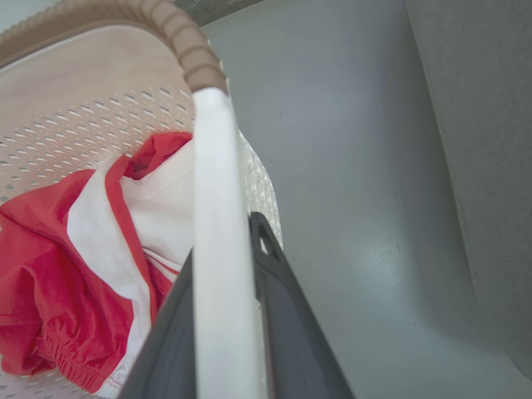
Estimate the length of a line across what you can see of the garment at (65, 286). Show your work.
Real size: about 18.7 cm
Endpoints: (22, 374), (130, 158)
Size in pixels = sqrt((130 - 22)^2 + (374 - 158)^2) = 241 px
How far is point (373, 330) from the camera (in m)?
0.18
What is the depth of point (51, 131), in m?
0.20
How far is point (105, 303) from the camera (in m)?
0.18
